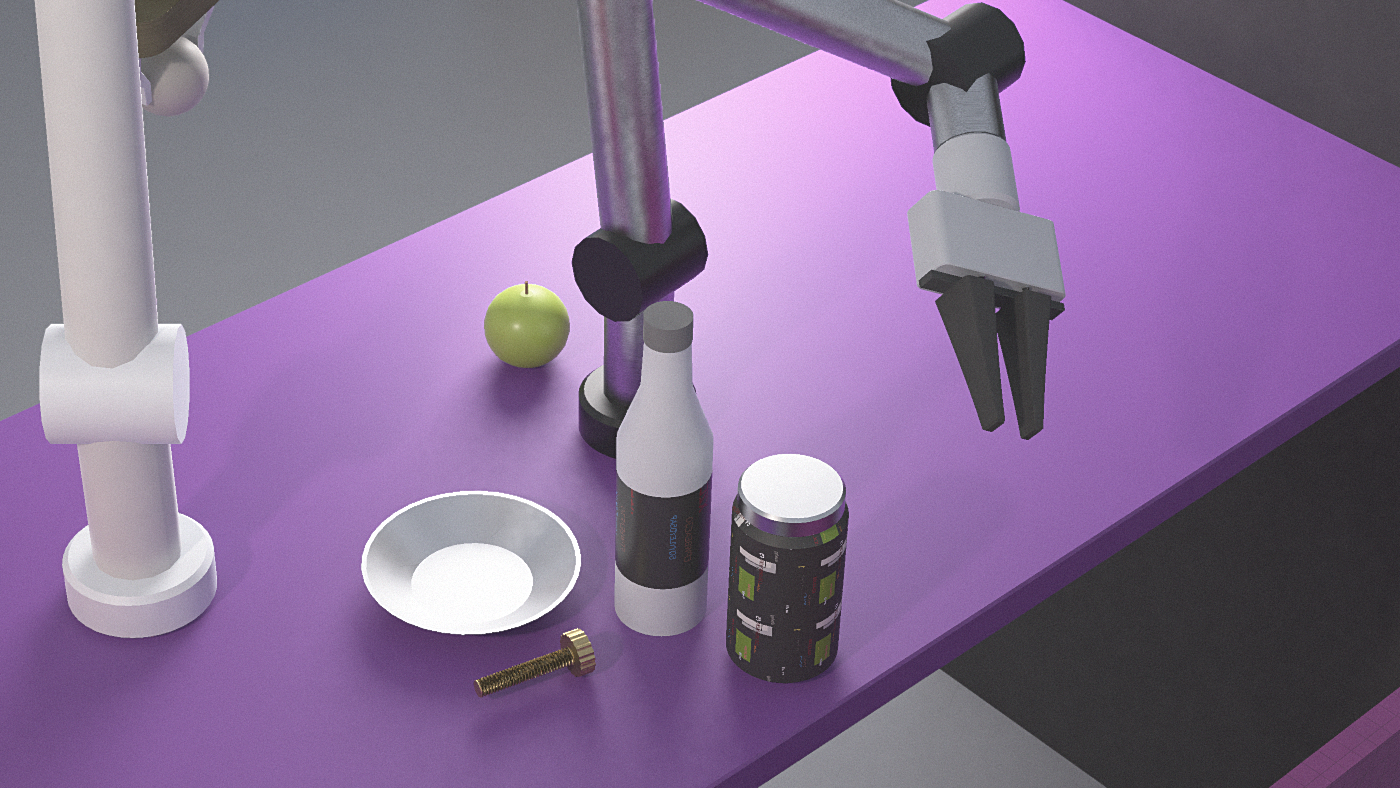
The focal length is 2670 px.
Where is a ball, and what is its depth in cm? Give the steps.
Position in the image: (176, 78)
Edges: (174, 43), (176, 114)
Apparent span = √((176 − 174)² + (114 − 43)²) = 71 px
Real span ≈ 4.8 cm
Distance = focal length × real span ÷ apparent span = 2670 × 4.8 ÷ 71 = 180.5 cm
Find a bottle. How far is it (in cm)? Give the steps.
Position in the image: (663, 485)
Edges: (616, 466), (712, 470)
Apparent span = √((712 − 616)² + (470 − 466)²) = 96 px
Real span ≈ 6.0 cm
Distance = focal length × real span ÷ apparent span = 2670 × 6.0 ÷ 96 = 166.9 cm
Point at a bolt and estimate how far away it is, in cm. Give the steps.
Position in the image: (568, 657)
Edges: (474, 687), (591, 648)
Apparent span = √((591 − 474)² + (687 − 648)²) = 123 px
Real span ≈ 7.7 cm
Distance = focal length × real span ÷ apparent span = 2670 × 7.7 ÷ 123 = 167.1 cm
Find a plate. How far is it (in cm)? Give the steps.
Position in the image: (471, 562)
Edges: (362, 562), (580, 562)
Apparent span = 580 − 362 = 218 px
Real span ≈ 14.1 cm
Distance = focal length × real span ÷ apparent span = 2670 × 14.1 ÷ 218 = 172.7 cm
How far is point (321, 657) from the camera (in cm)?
168.5
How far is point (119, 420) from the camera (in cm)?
159.8
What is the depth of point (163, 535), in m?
1.678
